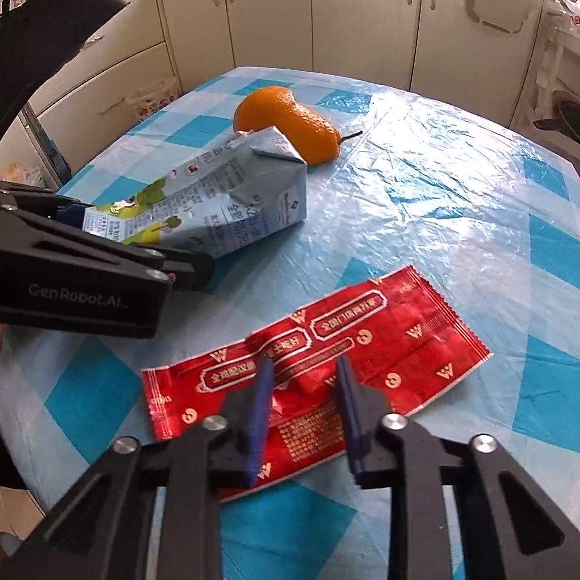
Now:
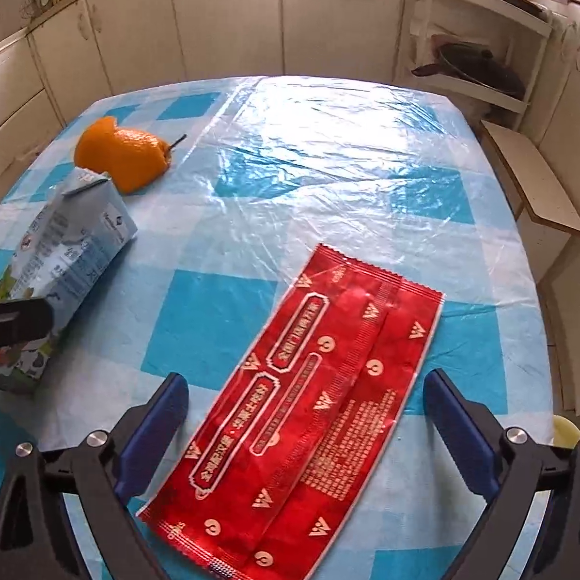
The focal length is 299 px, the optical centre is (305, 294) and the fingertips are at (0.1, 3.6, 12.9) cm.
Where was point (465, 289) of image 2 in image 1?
[574, 344]
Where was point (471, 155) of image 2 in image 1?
out of view
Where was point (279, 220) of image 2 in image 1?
[447, 242]
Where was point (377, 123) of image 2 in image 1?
[520, 175]
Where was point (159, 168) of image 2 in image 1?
[331, 155]
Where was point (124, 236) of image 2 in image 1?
[291, 219]
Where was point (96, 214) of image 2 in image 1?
[276, 190]
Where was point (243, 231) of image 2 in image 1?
[415, 242]
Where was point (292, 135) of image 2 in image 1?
[452, 164]
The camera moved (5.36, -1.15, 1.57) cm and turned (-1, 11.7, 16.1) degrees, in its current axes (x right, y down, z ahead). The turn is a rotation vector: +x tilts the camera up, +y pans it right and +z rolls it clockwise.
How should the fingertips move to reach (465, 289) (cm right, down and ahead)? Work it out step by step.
In image 1: (574, 344)
Lens distortion: too large to triangulate
Depth by eye ≈ 13.8 cm
Right of the camera ≈ 8.3 cm
Down from the camera ≈ -0.3 cm
From the fingertips = (right, down, depth) - fingertips = (8.3, -0.3, 13.8) - (0.1, 3.6, 12.9) = (8.2, -3.9, 0.9) cm
Between the fingers? no
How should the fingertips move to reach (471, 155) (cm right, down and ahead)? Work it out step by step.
In image 1: out of view, so can't triangulate
Depth by eye ≈ 20.1 cm
Right of the camera ≈ 13.9 cm
Down from the camera ≈ -11.6 cm
From the fingertips = (right, down, depth) - fingertips = (13.9, -11.6, 20.1) - (0.1, 3.6, 12.9) = (13.8, -15.2, 7.2) cm
Between the fingers? no
